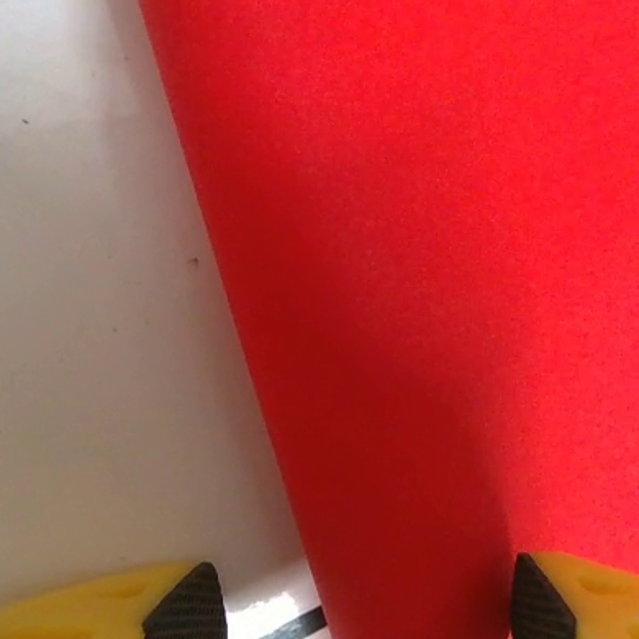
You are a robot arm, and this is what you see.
[request] Give me the in-plane correction for aiming the gripper at the red sheet at (443, 140). Answer in meters.
[reply] right: 0.011 m; up: 0.058 m
[request] Looking down the gripper's axis, how far ahead of the tips is the red sheet at (443, 140), in meters?
[reply] 0.024 m
